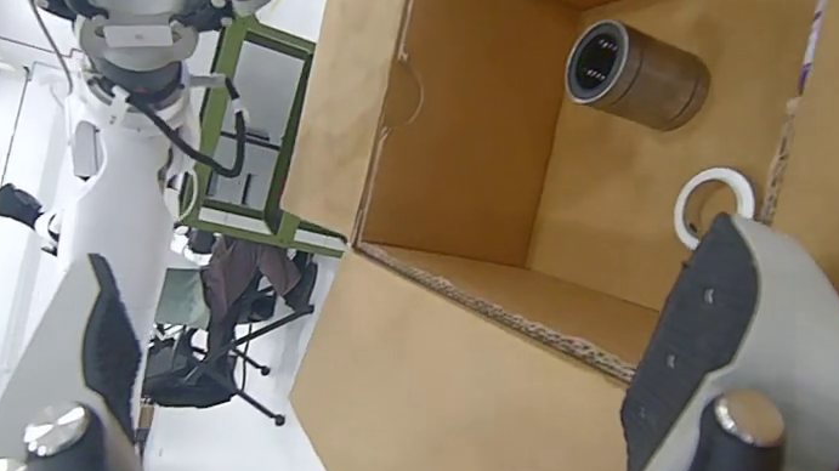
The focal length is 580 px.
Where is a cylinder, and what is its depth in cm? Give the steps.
Location: (623, 72)
Opposite edges: (570, 53), (705, 98)
Apparent size = √((705 - 570)² + (98 - 53)²) = 142 px
Real size ≈ 8.8 cm
Distance from the camera = focal length × real size / apparent size = 580 × 8.8 / 142 = 35.9 cm
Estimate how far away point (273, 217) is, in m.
2.08
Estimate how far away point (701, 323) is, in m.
0.09
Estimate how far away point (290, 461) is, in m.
2.68
